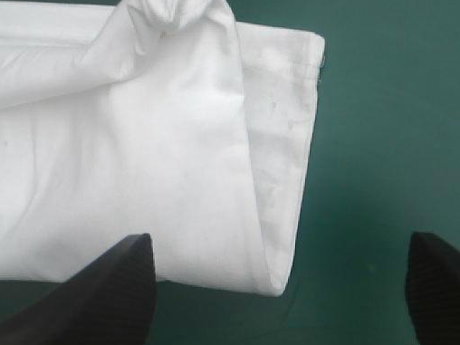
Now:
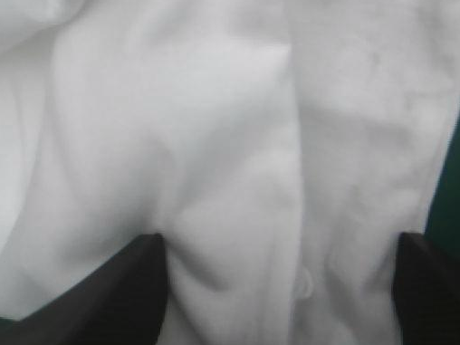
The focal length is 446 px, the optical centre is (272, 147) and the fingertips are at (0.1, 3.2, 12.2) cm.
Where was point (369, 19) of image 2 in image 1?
[271, 86]
